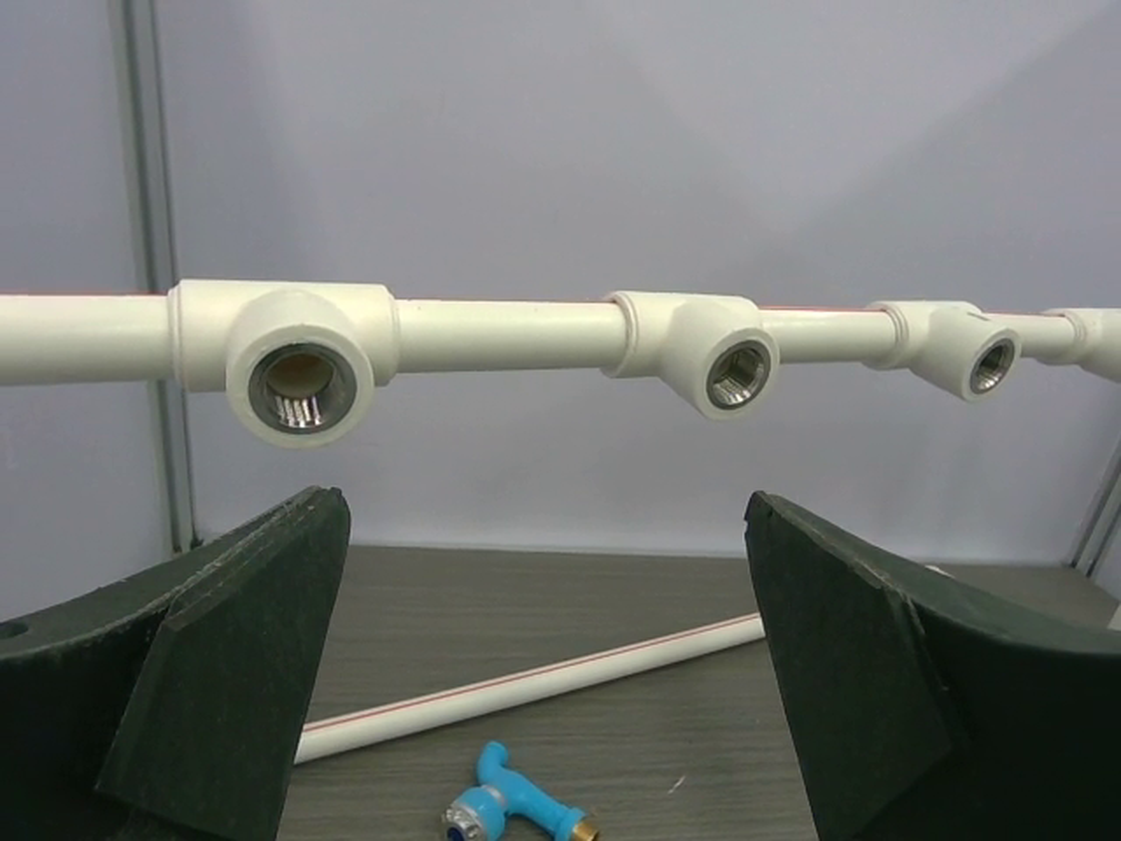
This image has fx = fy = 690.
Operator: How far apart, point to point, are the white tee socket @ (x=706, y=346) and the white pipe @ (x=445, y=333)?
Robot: The distance is about 9.1 centimetres.
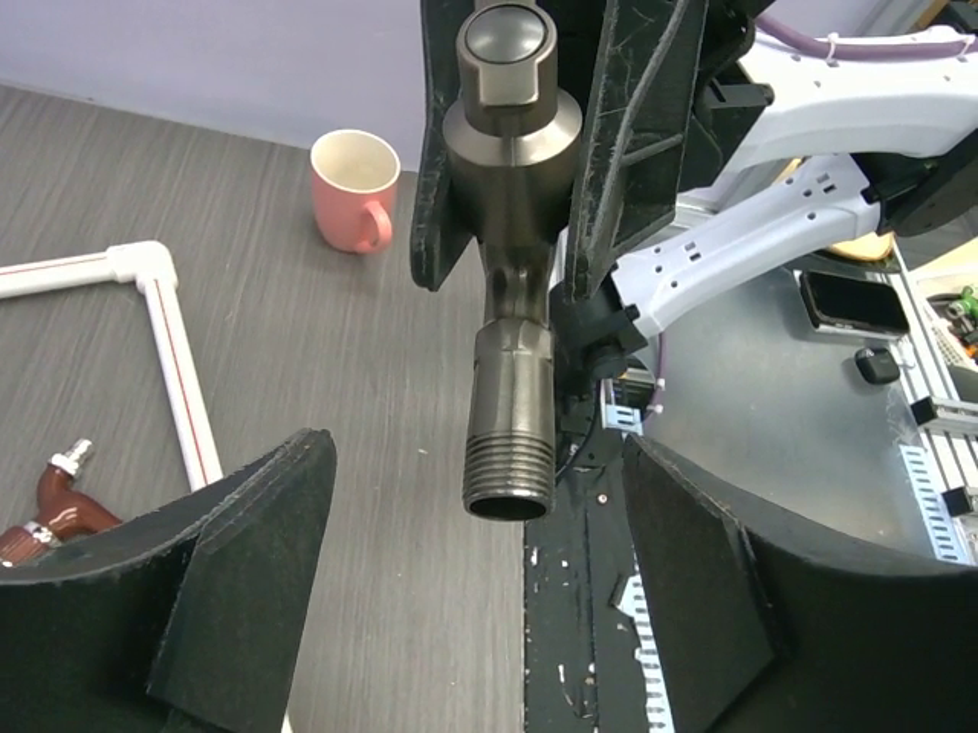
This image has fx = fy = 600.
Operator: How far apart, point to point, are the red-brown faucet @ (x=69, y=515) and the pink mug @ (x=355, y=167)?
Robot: The distance is about 39.5 centimetres.
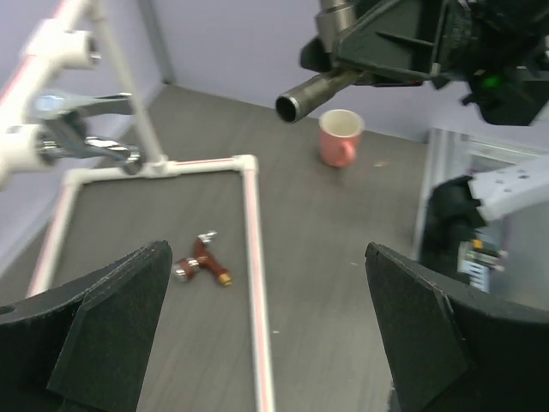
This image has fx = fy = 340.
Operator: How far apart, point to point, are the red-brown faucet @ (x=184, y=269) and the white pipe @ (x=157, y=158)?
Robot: The distance is about 25.0 centimetres.
